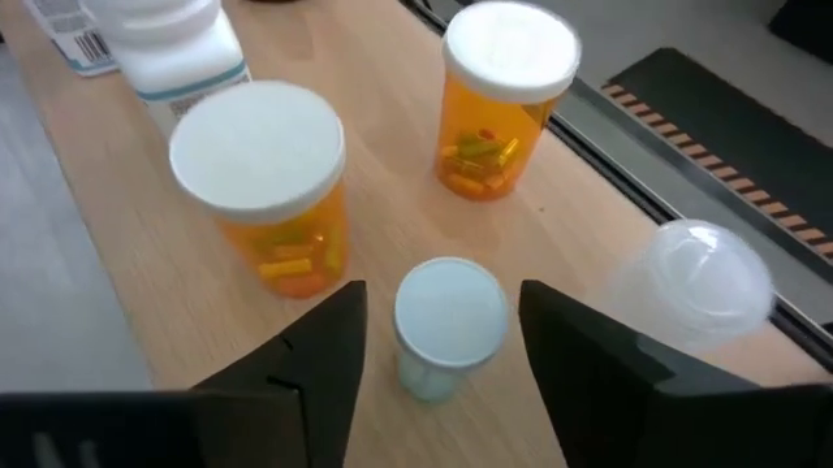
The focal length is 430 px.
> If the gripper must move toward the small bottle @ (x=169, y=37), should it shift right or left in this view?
left
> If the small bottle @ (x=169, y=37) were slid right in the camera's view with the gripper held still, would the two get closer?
yes
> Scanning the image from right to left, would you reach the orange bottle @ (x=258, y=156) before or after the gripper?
after
